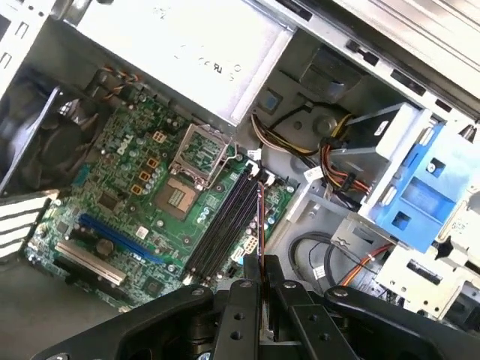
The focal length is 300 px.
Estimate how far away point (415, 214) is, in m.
0.205
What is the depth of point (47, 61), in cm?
21.1
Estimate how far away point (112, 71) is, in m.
0.281
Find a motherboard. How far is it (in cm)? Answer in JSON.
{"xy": [155, 217], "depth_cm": 35.7}
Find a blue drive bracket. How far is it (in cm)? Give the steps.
Position in the image: (430, 181)
Edge pixels: (395, 236), (460, 136)
Size in the image = sqrt((460 - 395)^2 + (236 - 136)^2) = 119 px
True size ≈ 8.1 cm
Distance = focal length * true size / size in the image = 300 * 8.1 / 119 = 20.4 cm
